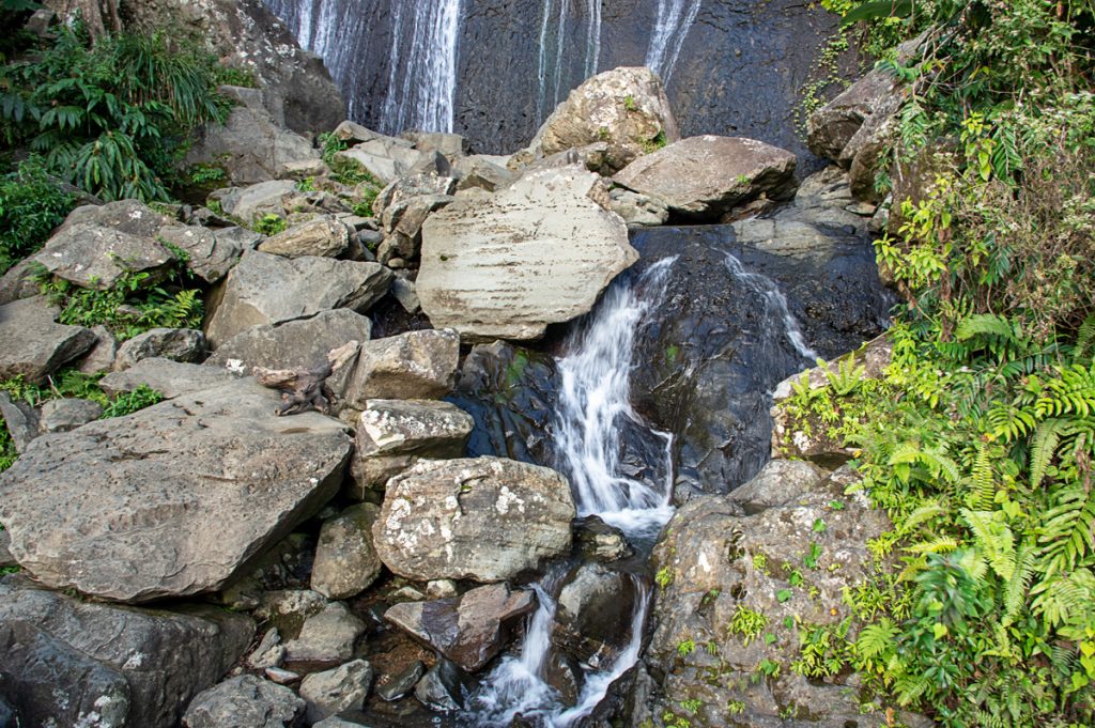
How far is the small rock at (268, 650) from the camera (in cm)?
467.2
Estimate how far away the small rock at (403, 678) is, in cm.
455.9
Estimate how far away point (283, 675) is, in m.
4.535
